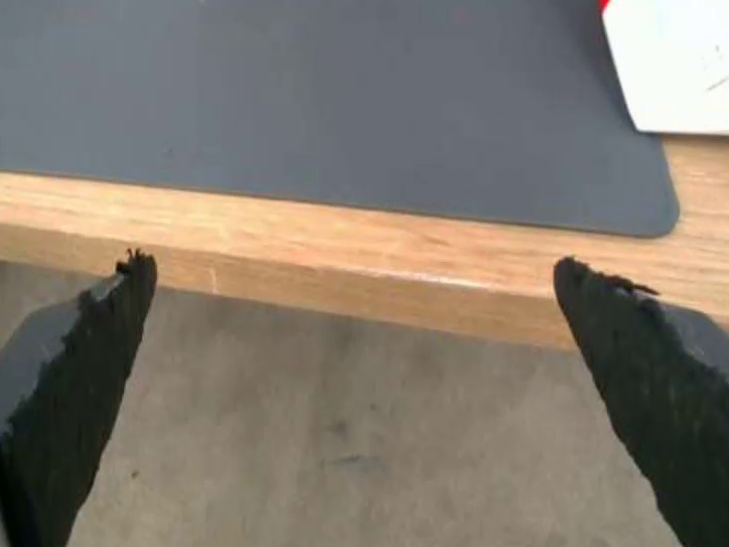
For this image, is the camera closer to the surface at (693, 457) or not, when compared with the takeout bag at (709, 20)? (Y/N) Y
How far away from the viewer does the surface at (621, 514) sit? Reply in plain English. Its depth is about 94.5 centimeters.
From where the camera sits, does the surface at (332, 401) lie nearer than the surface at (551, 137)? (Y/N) N
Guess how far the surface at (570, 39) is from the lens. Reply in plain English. Its depth is about 29.7 centimeters.
